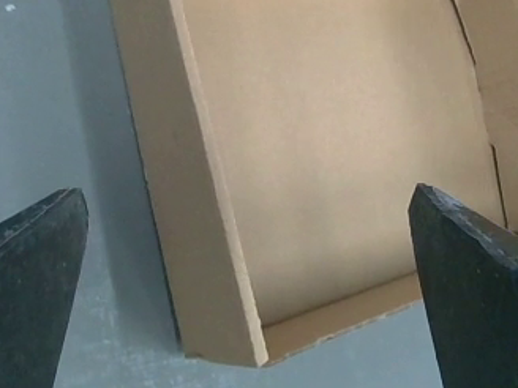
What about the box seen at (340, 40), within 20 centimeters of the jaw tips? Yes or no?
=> No
